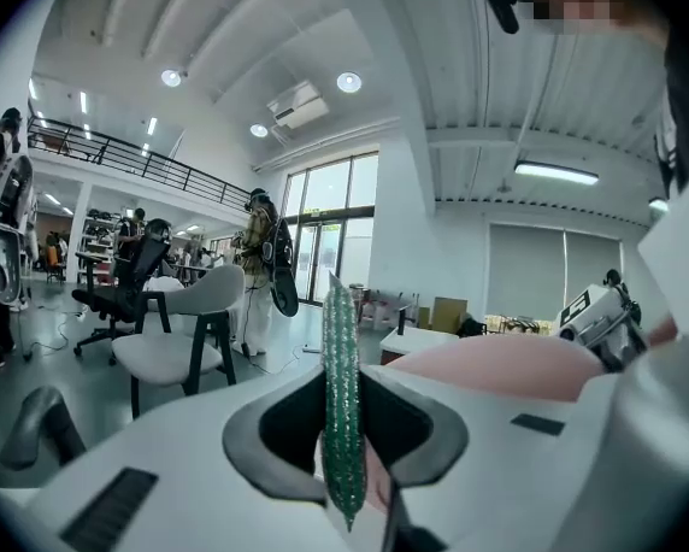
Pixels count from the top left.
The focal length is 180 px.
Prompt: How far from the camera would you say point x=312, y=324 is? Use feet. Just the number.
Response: 10.1

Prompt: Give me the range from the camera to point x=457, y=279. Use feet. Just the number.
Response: 10.5

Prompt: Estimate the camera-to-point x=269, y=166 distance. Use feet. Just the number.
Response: 18.1

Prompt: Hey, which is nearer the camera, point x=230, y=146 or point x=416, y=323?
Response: point x=416, y=323

